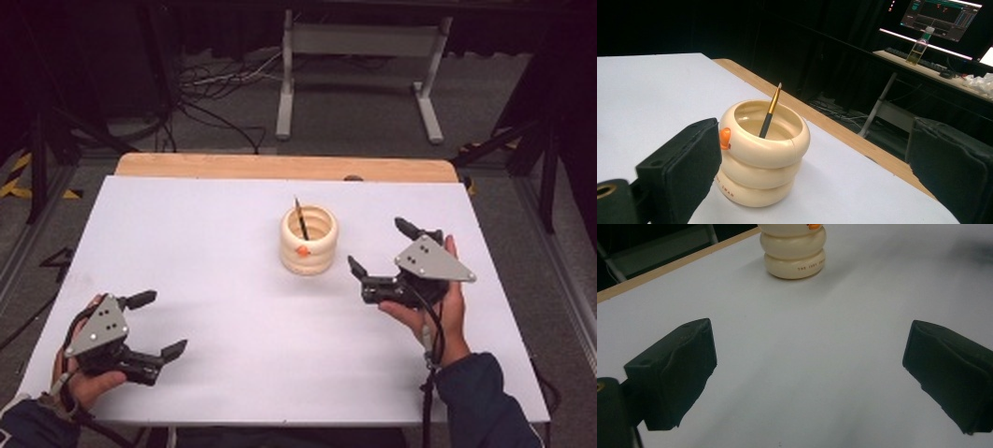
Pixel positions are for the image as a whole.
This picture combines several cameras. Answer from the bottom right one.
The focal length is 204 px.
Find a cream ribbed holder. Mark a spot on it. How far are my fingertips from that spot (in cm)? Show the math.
Where the fingertips would meet: pixel (813, 339), depth ≈ 11.2 cm
Cream ribbed holder: pixel (793, 251), depth ≈ 28.7 cm
Forward = object depth − fingertip depth = 28.7 − 11.2 = 17.5 cm
Right of the fingertips ≈ -1.2 cm
Down from the fingertips ≈ -12.2 cm
Straight-line distance = √(forward² + right² + down²) = √(17.5² + (-1.2)² + (-12.2)²) = 21.4 cm
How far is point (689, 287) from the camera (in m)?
0.337
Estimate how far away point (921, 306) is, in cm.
25.5
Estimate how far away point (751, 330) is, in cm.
24.5
